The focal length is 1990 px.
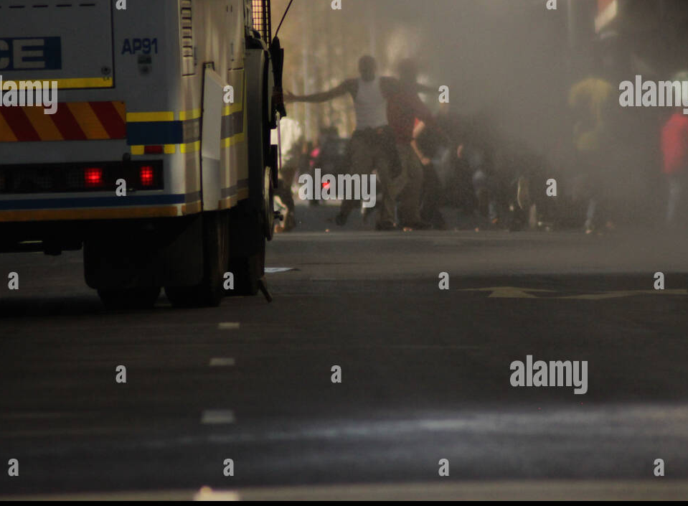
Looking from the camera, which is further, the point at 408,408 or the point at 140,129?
the point at 140,129

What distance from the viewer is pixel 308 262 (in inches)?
767

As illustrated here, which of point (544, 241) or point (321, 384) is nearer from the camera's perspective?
point (321, 384)

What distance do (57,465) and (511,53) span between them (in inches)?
1280

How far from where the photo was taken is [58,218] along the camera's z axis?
12227mm

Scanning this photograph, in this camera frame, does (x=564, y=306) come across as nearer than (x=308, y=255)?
Yes

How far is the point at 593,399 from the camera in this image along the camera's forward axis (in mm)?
8209

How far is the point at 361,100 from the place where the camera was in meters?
27.2

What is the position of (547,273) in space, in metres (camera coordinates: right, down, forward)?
(1.69, 0.17, 16.56)

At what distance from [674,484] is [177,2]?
6.77 m

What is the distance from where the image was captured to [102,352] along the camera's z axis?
410 inches

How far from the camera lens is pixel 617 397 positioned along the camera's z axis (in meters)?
8.25

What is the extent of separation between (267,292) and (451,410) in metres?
5.98

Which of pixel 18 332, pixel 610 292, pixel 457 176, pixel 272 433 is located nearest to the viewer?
pixel 272 433

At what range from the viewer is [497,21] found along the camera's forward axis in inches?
1563

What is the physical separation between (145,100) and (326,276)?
495 cm

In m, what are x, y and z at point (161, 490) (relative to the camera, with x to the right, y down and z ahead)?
(-0.56, 0.73, 6.15)

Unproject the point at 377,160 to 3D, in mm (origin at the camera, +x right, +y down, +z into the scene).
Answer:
(468, -1284, 27626)

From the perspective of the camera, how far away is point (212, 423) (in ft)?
25.0

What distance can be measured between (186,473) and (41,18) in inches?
239

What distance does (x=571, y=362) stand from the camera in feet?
30.9

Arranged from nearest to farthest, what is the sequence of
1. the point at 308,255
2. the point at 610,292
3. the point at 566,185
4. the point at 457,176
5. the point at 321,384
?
the point at 321,384 < the point at 610,292 < the point at 308,255 < the point at 566,185 < the point at 457,176
